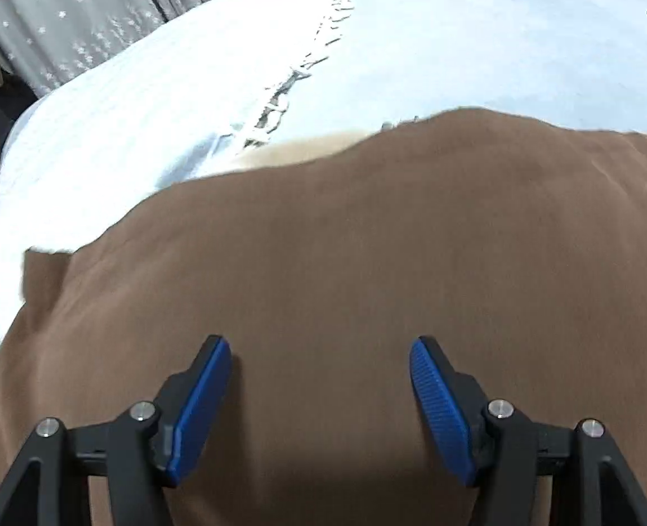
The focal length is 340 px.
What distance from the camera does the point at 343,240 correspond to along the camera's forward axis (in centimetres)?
14.1

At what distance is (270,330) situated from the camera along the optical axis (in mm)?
127

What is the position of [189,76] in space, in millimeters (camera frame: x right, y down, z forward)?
(-186, -259, 400)

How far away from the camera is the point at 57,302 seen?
0.169 metres

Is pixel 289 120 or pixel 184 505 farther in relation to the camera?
pixel 289 120

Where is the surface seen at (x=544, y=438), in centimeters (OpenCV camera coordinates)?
(5.5, 4.4, 6.3)

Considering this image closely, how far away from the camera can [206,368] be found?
0.095m

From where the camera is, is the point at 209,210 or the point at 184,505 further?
the point at 209,210

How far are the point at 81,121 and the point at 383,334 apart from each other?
0.623 m

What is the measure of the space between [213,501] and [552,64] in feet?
1.416

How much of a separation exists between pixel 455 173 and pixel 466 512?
137 mm

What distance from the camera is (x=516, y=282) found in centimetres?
11.5

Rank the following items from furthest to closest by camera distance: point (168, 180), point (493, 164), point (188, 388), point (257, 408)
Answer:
point (168, 180) → point (493, 164) → point (257, 408) → point (188, 388)

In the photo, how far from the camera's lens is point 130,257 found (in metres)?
0.160

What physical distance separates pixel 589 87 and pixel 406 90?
19.4cm

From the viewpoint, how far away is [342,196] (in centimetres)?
15.3

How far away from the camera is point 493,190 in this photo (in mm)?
136

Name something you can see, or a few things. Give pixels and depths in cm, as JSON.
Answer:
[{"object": "pale blue sheet", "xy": [443, 27], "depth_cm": 32.2}, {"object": "fringed white throw", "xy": [321, 33], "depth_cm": 36.9}, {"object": "large brown corduroy garment", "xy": [387, 250], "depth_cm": 13.4}]
